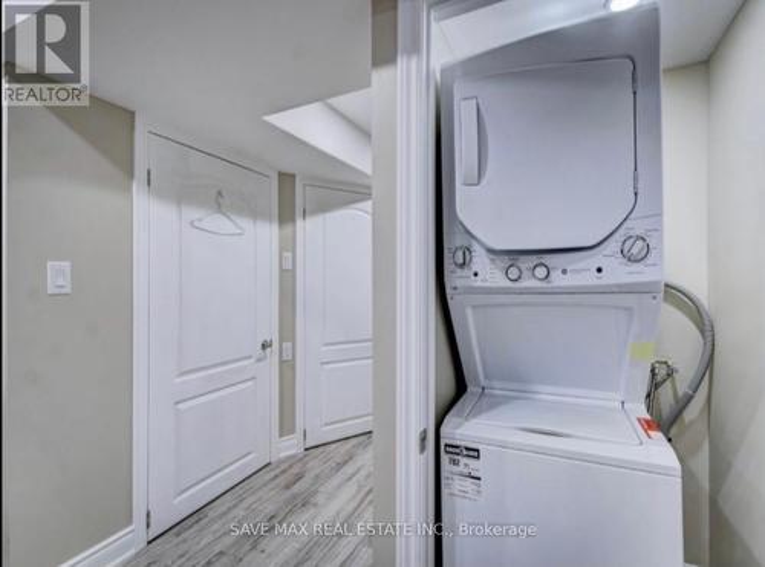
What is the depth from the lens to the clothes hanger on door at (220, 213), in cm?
238.6
